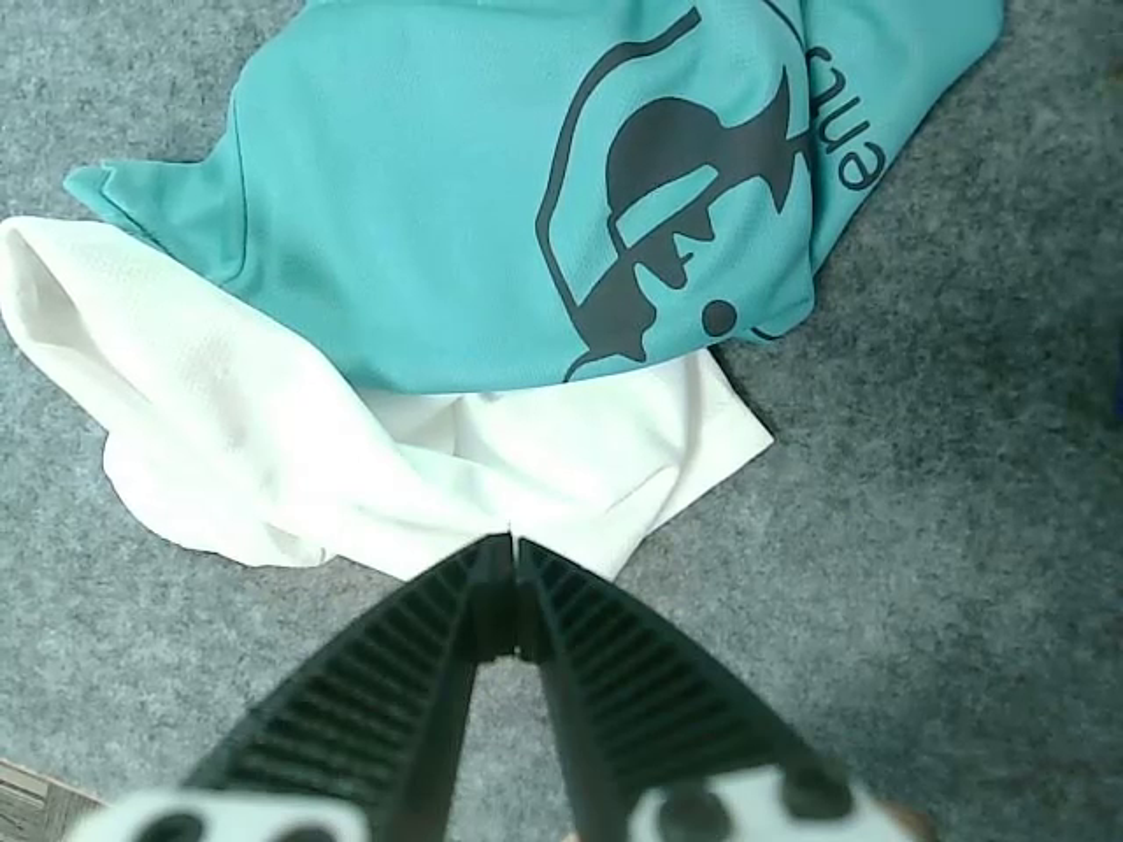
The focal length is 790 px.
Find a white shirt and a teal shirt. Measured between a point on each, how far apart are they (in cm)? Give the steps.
White shirt: at (265, 448), depth ~ 20.6 cm
Teal shirt: at (493, 178), depth ~ 21.7 cm
Difference in the image plane ~ 9.4 cm
Depth difference = 21.7 - 20.6 = 1.1 cm
Straight-line distance = sqrt(difference in the image plane**2 + depth difference**2) = sqrt(9.4**2 + 1.1**2) = 9.5 cm
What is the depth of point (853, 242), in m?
0.236
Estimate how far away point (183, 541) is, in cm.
24.5
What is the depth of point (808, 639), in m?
0.242
